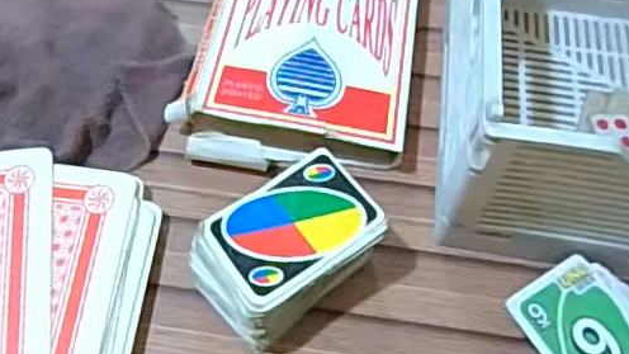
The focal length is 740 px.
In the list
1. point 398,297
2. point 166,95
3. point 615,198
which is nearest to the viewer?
point 615,198

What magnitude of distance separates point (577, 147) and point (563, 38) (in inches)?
7.84

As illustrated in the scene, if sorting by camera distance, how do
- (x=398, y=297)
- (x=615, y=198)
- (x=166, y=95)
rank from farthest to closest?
(x=166, y=95) > (x=398, y=297) > (x=615, y=198)

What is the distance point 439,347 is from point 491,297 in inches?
1.56

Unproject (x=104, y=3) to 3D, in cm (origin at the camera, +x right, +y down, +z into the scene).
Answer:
(-14.9, -12.3, 50.2)

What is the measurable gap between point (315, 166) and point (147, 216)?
0.331ft

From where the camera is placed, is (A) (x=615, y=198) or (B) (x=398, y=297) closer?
(A) (x=615, y=198)

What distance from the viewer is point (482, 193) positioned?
0.385 metres

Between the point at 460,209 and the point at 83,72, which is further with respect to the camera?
the point at 83,72

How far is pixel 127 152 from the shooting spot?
45.8 centimetres

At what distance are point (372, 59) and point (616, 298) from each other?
193 millimetres

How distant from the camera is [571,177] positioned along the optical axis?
370mm

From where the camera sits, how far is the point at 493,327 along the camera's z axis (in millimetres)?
420

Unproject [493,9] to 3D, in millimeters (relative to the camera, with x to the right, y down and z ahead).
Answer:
(91, -86, 376)

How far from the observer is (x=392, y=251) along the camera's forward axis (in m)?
0.438

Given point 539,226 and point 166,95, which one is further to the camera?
point 166,95

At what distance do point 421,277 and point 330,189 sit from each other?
7.7 cm

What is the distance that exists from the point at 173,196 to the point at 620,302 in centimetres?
25.4

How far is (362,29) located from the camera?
483mm

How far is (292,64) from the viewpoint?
46.3 cm

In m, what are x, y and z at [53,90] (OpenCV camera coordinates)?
(-0.167, -0.055, 0.458)

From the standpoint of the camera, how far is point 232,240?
15.26 inches

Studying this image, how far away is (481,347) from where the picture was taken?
0.419 metres
